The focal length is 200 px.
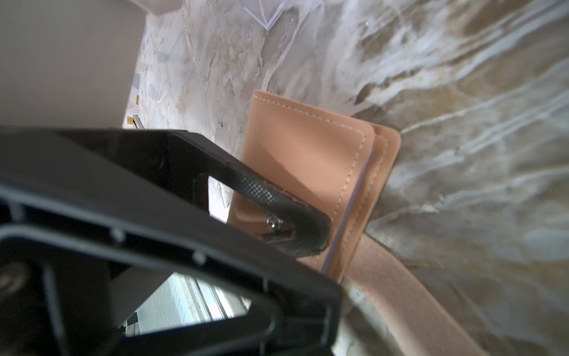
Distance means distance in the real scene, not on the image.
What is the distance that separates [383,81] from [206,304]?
24.5 centimetres

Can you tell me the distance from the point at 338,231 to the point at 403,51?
70 mm

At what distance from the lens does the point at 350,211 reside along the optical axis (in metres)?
0.082

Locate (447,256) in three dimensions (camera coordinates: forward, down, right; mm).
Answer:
(66, 25, 55)

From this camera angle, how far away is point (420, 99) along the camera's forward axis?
0.071 metres

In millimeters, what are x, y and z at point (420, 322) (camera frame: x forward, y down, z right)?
(70, 48, 49)

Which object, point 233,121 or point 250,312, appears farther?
point 233,121

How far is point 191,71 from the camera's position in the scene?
9.27 inches

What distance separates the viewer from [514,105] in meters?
0.055

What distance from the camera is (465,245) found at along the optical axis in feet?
0.206

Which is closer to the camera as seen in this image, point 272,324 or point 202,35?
point 272,324

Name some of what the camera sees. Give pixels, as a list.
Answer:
- snap stud (273, 223)

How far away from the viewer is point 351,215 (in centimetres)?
8.3

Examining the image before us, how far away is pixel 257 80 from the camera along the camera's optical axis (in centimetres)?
14.0

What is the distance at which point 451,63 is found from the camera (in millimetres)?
64

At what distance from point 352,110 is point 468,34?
0.133ft

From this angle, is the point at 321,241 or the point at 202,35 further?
the point at 202,35
